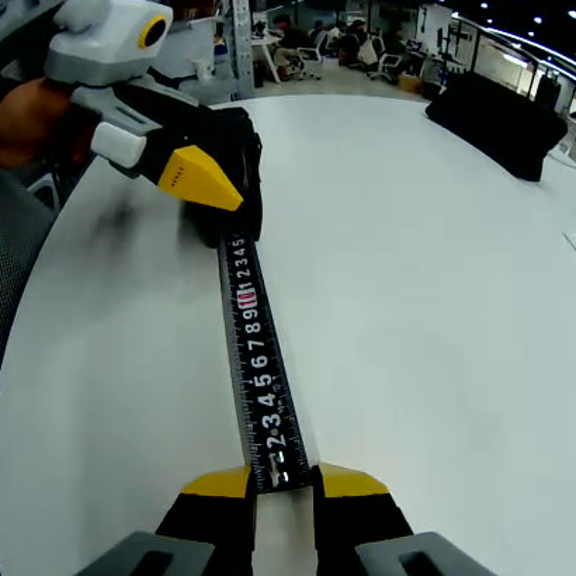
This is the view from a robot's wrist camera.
[INFO] width of the tape measure (millimetres): 24
[INFO] camera depth of the tape measure (millimetres): 122
